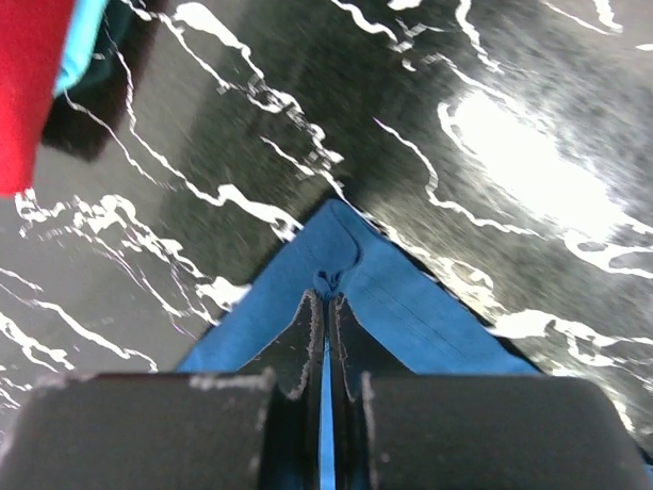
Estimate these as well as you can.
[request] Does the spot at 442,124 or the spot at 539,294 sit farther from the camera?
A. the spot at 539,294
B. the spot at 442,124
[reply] A
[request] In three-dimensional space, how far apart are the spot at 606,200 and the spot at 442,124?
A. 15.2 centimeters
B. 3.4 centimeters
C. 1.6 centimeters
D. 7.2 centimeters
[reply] D
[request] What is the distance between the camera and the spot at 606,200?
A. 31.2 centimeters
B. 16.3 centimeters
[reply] B
